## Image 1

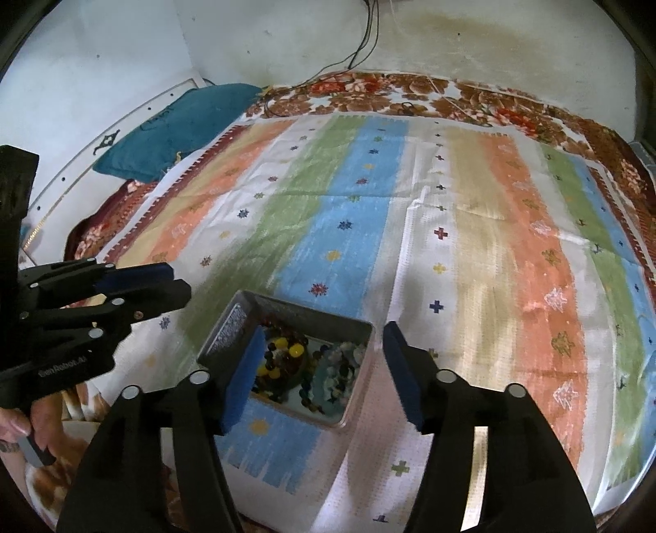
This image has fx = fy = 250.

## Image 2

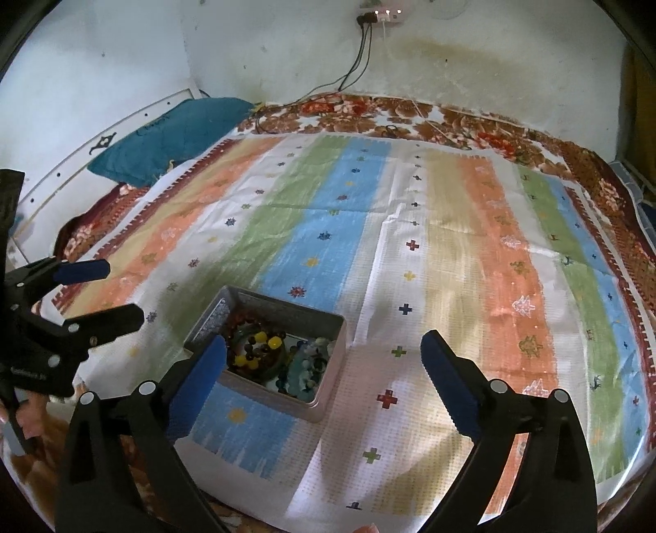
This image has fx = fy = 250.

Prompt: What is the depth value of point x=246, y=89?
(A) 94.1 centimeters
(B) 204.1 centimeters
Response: A

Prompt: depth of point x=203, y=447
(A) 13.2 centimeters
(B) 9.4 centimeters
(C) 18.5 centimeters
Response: C

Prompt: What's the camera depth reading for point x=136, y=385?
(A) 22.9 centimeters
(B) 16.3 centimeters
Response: A

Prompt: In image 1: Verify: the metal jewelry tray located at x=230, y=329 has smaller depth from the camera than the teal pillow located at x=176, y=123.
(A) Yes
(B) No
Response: A

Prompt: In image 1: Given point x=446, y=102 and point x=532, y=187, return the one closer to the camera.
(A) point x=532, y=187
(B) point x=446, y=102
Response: A

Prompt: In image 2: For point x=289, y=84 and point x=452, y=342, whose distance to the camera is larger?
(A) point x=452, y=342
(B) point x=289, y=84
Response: B

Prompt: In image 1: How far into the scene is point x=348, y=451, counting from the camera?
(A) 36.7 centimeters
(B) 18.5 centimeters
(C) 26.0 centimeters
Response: B

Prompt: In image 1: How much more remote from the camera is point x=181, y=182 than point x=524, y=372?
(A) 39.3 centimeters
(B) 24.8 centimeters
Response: A

